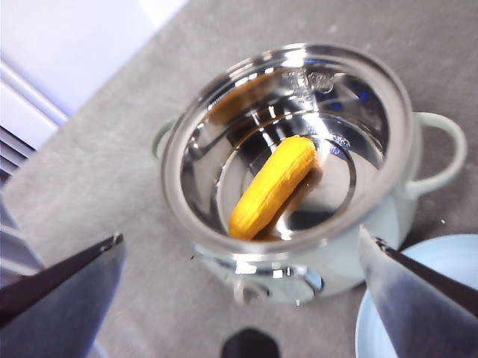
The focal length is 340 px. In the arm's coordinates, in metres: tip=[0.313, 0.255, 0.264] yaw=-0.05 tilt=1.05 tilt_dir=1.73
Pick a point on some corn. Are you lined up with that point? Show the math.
Corn: pixel (272, 186)
Going straight down, the gripper lands at: (329, 355)
Gap right in the image ~ -0.024 m
Gap up in the image ~ 0.139 m
Image right, in the arm's axes = (cos(yaw), sin(yaw)) = (cos(-0.05), sin(-0.05)) = (0.999, -0.050)
Image up, in the arm's axes = (-sin(yaw), cos(yaw)) = (0.050, 0.999)
Move = gap right * image right + gap up * image up = -0.024 * (0.999, -0.050) + 0.139 * (0.050, 0.999) = (-0.017, 0.140) m
Goal = tip + move = (0.313, 0.255) + (-0.017, 0.140) = (0.296, 0.395) m
Length of the move = sqrt((-0.017)**2 + 0.140**2) = 0.141 m
Lined up (within 0.02 m)? 0.141 >= 0.02, so no
